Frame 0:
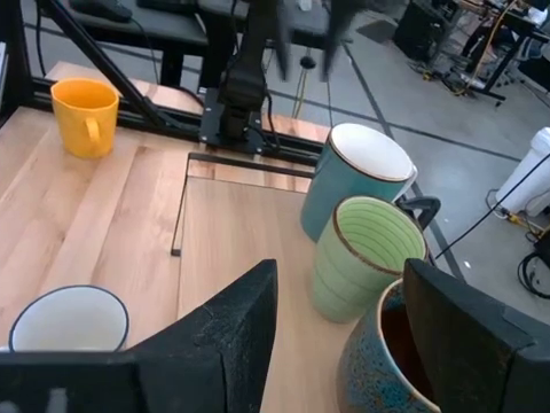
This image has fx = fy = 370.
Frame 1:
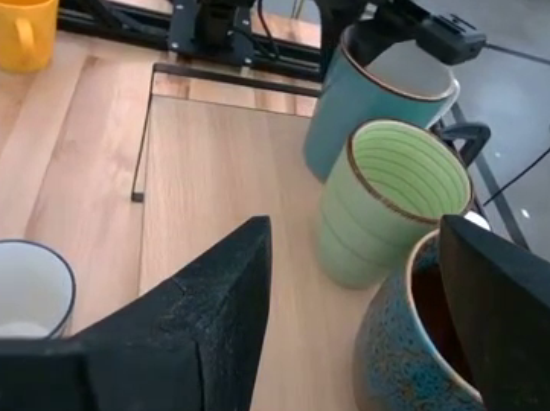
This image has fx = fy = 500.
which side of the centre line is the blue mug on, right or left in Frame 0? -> right
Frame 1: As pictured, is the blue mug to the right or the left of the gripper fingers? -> right
